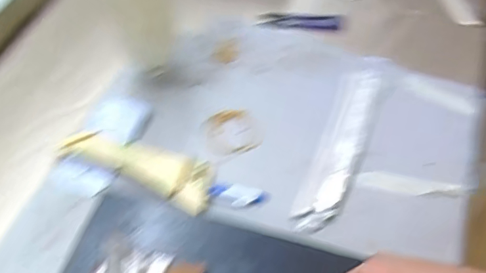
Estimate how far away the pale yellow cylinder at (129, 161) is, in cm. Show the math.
Opposite edges: (63, 140), (208, 203)
Actual size ≈ 15.3 cm
Size in pixels = √((208 - 63)² + (203 - 140)²) = 158 px
Focal length ≈ 450 px
Depth = focal length · actual size / size in pixels = 450 · 15.3 / 158 = 43.6 cm
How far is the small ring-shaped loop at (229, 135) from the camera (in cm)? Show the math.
Opposite edges: (202, 132), (262, 132)
Actual size ≈ 6.3 cm
Size in pixels = 262 - 202 = 60 px
Depth = focal length · actual size / size in pixels = 450 · 6.3 / 60 = 47.2 cm
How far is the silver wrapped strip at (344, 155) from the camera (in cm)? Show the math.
Opposite edges: (379, 58), (307, 233)
Actual size ≈ 19.6 cm
Size in pixels = √((379 - 307)² + (233 - 58)²) = 189 px
Depth = focal length · actual size / size in pixels = 450 · 19.6 / 189 = 46.7 cm
